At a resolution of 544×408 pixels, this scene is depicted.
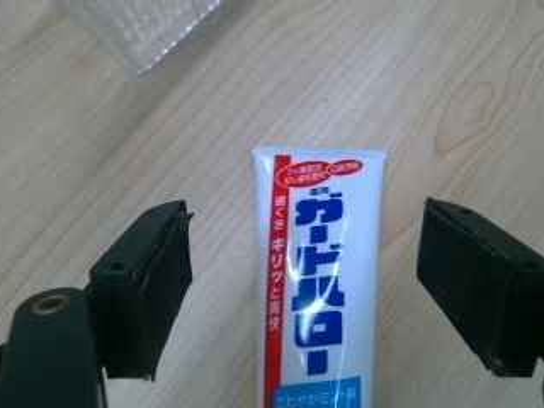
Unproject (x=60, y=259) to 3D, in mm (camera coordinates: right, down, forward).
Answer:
(-104, 27, 179)

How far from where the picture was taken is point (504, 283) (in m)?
0.070

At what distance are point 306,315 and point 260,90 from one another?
0.372ft

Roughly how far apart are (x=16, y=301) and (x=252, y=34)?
0.180 metres

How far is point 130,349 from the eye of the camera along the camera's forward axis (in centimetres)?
6.9

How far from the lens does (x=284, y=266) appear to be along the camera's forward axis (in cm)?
14.8

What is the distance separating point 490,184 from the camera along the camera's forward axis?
0.172 m

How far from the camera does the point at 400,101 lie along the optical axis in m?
0.184

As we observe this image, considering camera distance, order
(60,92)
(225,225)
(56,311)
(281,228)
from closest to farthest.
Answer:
(56,311) → (281,228) → (225,225) → (60,92)

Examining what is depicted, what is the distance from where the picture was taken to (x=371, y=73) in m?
0.188

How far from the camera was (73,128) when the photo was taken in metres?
0.193

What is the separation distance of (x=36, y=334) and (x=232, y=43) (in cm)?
17.6

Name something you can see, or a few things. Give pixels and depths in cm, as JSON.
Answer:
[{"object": "white toothpaste tube", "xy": [320, 281], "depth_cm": 14.6}]

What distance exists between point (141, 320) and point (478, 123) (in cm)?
17.6

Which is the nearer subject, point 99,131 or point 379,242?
point 379,242

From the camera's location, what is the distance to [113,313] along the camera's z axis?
0.223 ft

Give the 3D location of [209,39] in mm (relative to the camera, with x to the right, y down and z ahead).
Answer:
(-34, -89, 198)

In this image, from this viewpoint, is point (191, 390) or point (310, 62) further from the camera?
point (310, 62)
